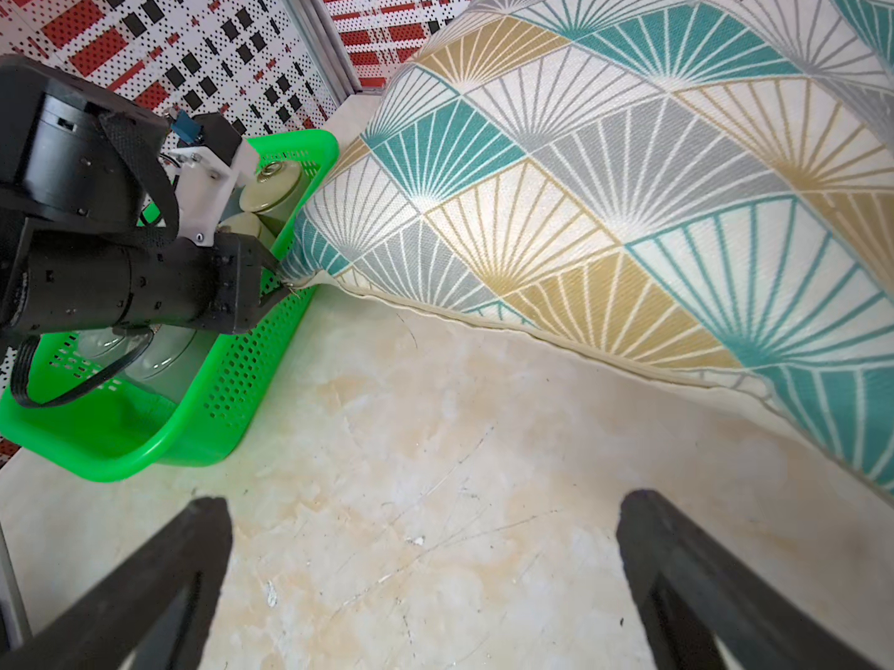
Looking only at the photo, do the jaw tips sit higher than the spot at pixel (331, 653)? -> Yes
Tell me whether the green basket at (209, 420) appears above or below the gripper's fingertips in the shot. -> Above
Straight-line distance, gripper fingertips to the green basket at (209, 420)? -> About 30.7 centimeters
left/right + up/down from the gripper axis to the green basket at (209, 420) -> 17.3 centimeters to the left, 15.7 centimeters down
